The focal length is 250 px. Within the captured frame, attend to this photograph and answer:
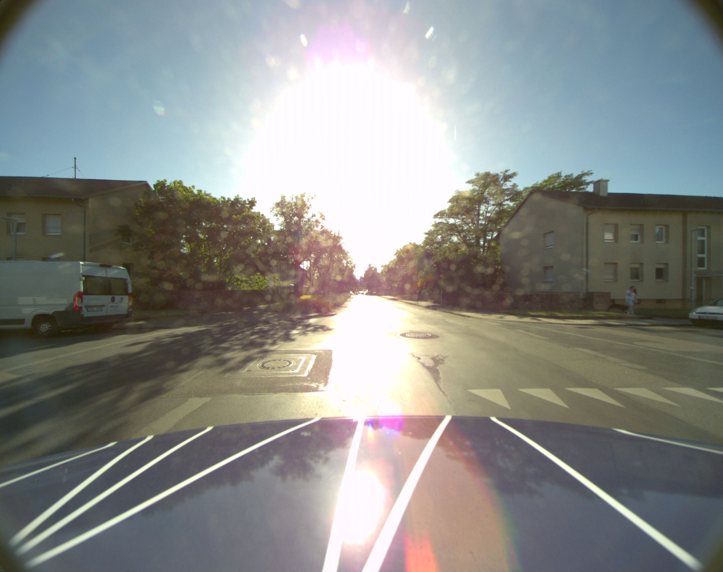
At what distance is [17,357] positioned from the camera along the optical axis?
6.32m

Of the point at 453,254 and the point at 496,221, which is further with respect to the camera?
the point at 496,221

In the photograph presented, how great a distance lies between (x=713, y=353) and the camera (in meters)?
6.79

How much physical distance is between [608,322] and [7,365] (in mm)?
21341

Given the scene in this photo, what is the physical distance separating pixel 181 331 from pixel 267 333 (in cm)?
391

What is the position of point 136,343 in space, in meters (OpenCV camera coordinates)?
(-6.87, 1.65, 7.70)

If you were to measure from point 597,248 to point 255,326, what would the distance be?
22714 millimetres

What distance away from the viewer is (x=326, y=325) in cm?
1131

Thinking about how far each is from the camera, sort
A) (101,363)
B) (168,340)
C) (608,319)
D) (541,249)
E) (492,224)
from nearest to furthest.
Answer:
(101,363)
(168,340)
(608,319)
(541,249)
(492,224)

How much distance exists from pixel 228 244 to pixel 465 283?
62.4 feet

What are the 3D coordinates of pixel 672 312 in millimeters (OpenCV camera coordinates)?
(19931, 1533, 16341)

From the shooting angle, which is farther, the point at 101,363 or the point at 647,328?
the point at 647,328

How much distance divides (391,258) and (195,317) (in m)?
46.5

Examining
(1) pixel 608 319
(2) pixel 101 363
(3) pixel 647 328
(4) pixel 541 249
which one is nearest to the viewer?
(2) pixel 101 363

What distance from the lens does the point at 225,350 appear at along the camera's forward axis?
6.77 metres

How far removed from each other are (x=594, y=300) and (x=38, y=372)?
25368 millimetres

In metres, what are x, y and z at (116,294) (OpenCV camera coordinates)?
(-9.28, 0.21, 9.56)

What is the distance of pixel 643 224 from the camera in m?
18.3

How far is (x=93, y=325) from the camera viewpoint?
8.64 meters

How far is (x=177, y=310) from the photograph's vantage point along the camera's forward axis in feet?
50.7

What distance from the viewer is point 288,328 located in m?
10.6

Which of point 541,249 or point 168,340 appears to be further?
point 541,249

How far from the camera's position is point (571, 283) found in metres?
18.8
